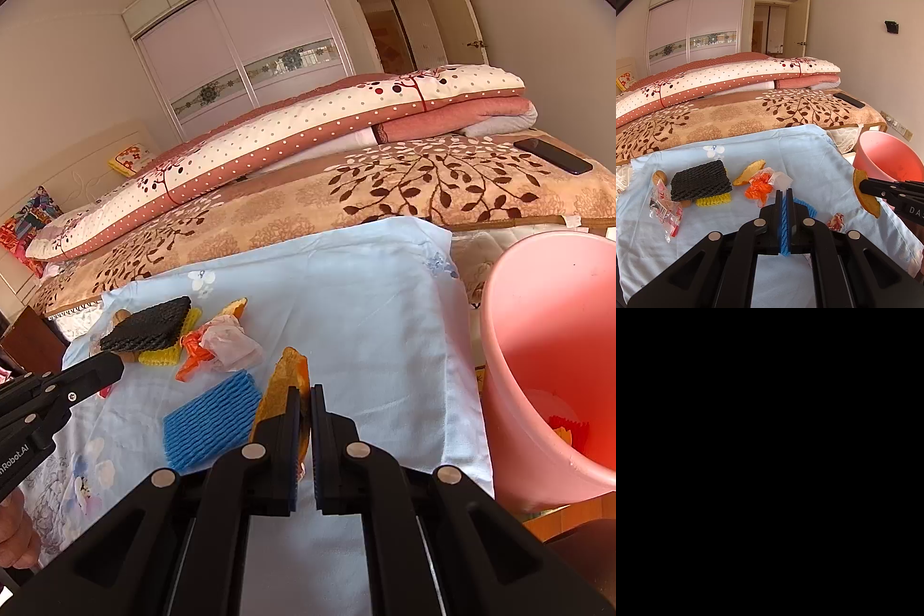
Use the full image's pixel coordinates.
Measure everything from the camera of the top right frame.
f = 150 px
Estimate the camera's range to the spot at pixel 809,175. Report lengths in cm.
26.7
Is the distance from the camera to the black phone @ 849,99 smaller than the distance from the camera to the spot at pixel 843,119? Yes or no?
No.
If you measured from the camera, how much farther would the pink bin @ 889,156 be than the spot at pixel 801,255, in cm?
19.6
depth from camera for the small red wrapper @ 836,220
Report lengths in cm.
17.7
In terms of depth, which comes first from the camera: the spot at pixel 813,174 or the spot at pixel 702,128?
spot at pixel 813,174
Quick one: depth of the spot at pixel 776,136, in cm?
34.9
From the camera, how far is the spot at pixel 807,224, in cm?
7.4
